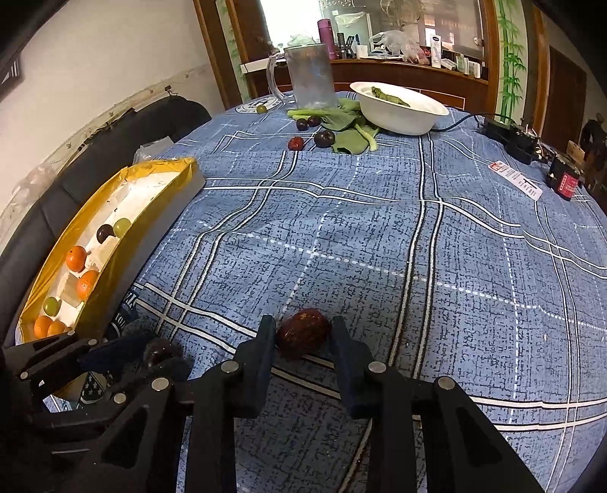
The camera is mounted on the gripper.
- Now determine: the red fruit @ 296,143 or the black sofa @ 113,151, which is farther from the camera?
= black sofa
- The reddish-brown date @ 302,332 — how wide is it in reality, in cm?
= 3.1
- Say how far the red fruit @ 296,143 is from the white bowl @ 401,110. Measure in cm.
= 14.7
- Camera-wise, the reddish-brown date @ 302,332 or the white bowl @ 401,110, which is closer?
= reddish-brown date
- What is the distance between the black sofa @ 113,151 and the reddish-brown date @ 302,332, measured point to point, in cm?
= 121.4
